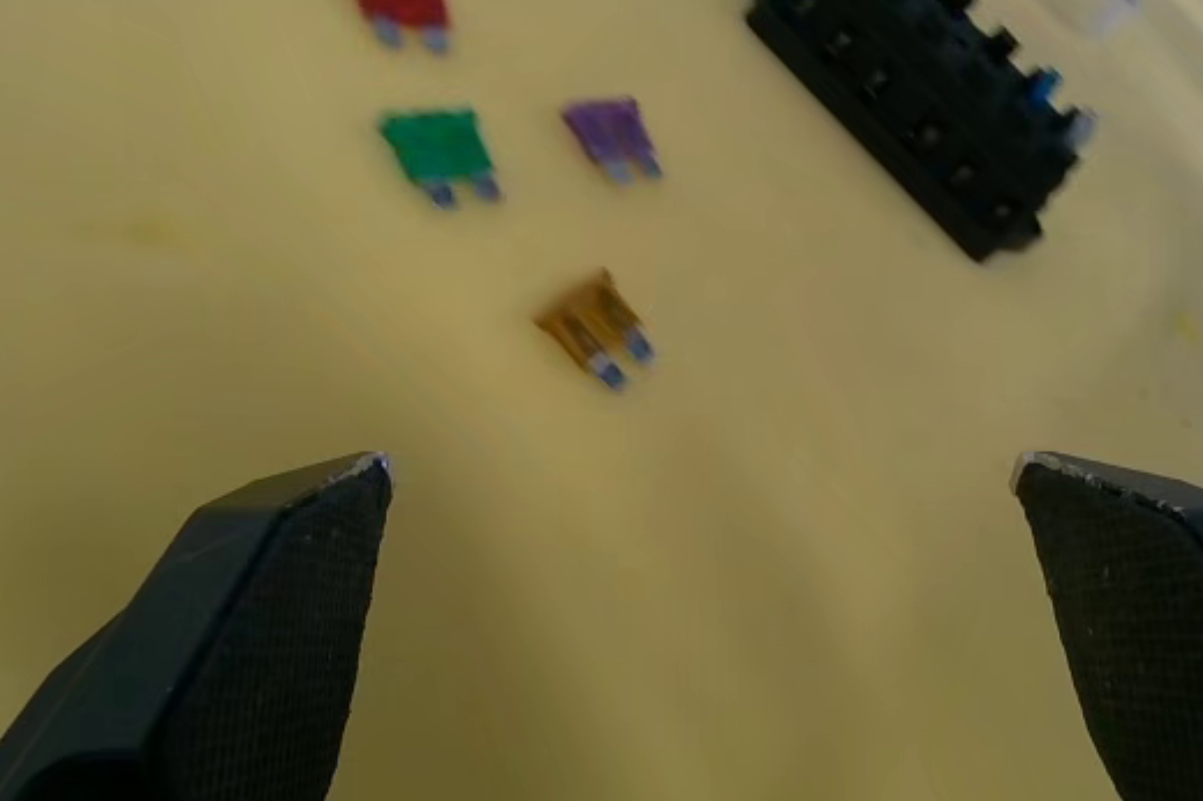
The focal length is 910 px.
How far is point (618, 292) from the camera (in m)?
0.176
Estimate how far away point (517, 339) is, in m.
0.160
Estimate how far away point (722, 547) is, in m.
0.160
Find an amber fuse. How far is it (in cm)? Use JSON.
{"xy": [588, 325], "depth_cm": 16.6}
